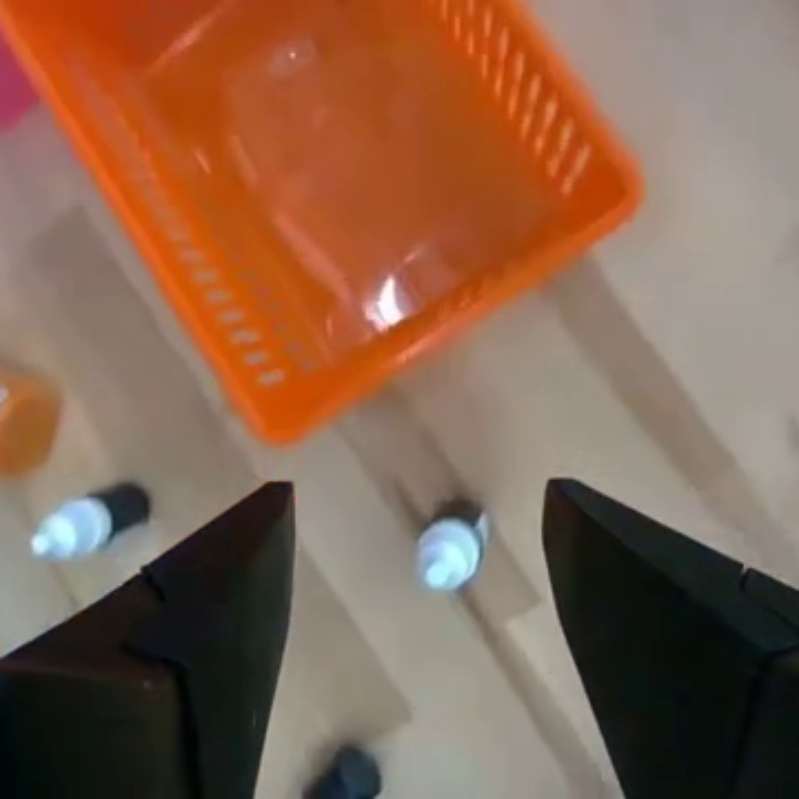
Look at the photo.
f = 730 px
Q1. In which lateral direction, left or right, does the tiny white-capped bottle at <447, 547> sit relative to the gripper? Answer in a sentence.
A1. To center on the tiny white-capped bottle at <447, 547>, the arm must translate right.

Q2. In which lateral direction, left or right, does the orange basket at <327, 156> sit relative to the gripper? Answer in a sentence.
A2. To center on the orange basket at <327, 156>, the arm must translate left.

Q3. In the gripper's own coordinates, how far up or down is the tiny white-capped bottle at <447, 547> from its approach axis? Answer in a sentence.
A3. In the gripper's frame, the tiny white-capped bottle at <447, 547> sits relative to its pointing line, up or down, at 52 mm down.

Q4. How much up-down offset separates the orange basket at <327, 156> from the TCP's approach line in the tool frame? Answer in a sentence.
A4. According to the wrist camera, the orange basket at <327, 156> sits relative to the claw's center line at 46 mm up.

